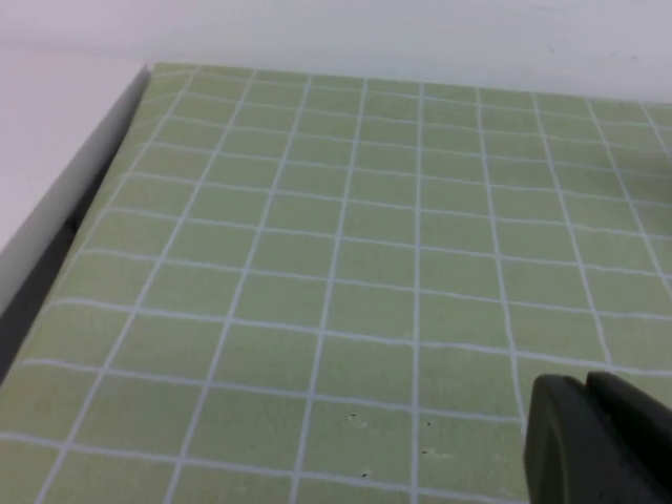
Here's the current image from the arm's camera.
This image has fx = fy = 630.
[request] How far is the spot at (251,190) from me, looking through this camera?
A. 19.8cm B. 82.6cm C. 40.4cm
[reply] C
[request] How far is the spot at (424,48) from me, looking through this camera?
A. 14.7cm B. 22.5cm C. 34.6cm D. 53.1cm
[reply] D
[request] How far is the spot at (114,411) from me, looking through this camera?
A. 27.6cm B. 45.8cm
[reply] A
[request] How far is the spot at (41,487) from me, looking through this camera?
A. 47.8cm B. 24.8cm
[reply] B
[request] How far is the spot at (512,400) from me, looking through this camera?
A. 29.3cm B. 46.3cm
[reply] A
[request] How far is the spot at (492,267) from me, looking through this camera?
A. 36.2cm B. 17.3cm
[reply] A
